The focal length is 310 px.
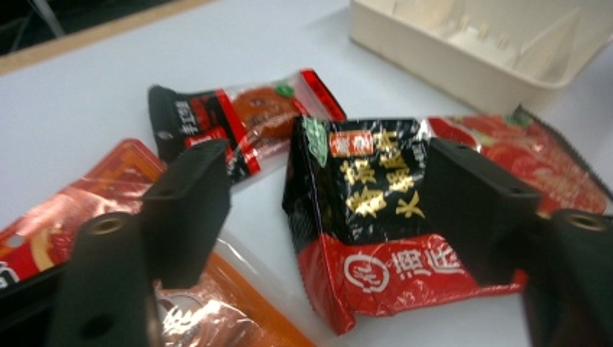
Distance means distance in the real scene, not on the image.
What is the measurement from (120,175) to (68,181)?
0.051 m

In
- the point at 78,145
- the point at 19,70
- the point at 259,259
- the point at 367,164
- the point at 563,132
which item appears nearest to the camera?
the point at 259,259

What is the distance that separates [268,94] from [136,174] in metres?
0.120

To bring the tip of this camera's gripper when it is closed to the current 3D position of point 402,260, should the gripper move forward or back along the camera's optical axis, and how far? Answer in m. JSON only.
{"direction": "forward", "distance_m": 0.073}

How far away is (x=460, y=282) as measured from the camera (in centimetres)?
17.0

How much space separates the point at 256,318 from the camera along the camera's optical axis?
169mm

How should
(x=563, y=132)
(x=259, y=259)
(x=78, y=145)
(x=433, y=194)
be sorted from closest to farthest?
1. (x=433, y=194)
2. (x=259, y=259)
3. (x=78, y=145)
4. (x=563, y=132)

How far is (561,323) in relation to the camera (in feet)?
0.180

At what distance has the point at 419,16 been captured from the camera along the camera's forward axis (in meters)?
0.345

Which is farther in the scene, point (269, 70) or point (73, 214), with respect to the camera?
point (269, 70)

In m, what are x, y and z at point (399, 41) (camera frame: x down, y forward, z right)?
(-0.130, 0.306, 0.091)

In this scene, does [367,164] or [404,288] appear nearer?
[404,288]

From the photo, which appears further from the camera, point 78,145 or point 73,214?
point 78,145

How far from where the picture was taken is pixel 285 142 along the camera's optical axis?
0.249 meters

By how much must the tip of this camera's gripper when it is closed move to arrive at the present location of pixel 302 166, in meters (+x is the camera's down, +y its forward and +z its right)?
(0.000, 0.098, -0.007)

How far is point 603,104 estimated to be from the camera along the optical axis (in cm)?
30.9

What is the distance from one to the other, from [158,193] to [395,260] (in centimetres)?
14.6

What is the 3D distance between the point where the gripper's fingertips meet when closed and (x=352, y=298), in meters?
0.089

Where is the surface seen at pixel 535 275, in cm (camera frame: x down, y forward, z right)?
(2.2, 6.7, 4.9)

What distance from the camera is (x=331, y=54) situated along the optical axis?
346mm

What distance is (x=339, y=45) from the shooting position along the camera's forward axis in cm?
35.8

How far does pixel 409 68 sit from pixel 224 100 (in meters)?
0.188

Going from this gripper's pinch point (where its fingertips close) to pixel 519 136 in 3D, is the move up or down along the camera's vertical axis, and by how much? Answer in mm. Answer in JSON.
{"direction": "up", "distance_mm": 22}

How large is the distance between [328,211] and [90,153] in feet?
0.649

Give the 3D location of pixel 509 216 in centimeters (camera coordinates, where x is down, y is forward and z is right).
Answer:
(1.0, 7.3, 4.7)

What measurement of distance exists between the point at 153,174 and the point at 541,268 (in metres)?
0.216

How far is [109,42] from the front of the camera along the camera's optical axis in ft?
1.141
